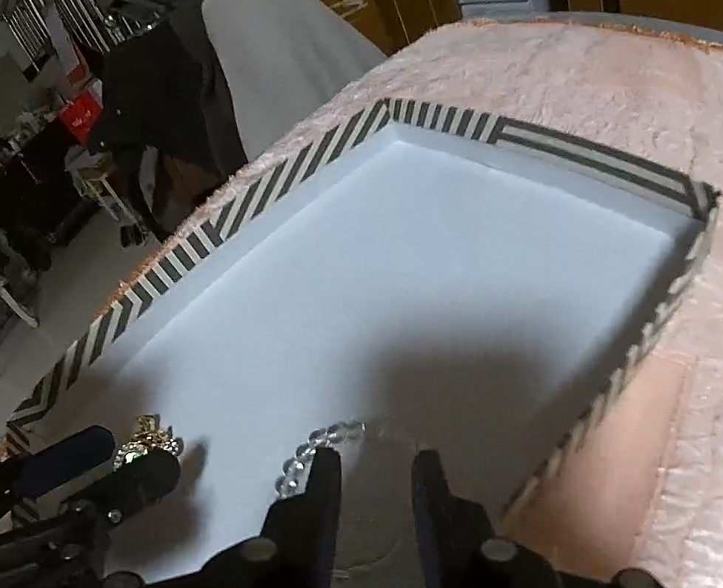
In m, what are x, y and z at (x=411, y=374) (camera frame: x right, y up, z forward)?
(0.020, -0.032, 0.180)

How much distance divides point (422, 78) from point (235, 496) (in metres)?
0.388

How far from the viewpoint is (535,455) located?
13.9 cm

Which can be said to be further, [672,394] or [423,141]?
[423,141]

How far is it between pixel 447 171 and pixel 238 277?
142mm

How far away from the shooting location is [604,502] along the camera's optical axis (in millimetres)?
121

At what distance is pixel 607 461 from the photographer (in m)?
0.130

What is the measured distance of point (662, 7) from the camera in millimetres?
618

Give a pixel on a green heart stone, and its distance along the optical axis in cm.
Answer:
[150, 433], 20.3 cm

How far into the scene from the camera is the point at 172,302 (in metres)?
0.258

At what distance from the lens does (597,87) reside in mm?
300

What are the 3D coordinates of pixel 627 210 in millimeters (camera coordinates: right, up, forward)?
(129, 44, 192)

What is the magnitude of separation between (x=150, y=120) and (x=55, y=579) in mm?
949

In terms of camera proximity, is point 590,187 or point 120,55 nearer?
point 590,187

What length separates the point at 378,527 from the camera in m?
0.141

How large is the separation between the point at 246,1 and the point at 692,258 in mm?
846

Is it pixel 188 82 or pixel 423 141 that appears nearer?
pixel 423 141

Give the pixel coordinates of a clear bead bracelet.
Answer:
(313, 448)

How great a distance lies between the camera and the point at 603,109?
276 mm
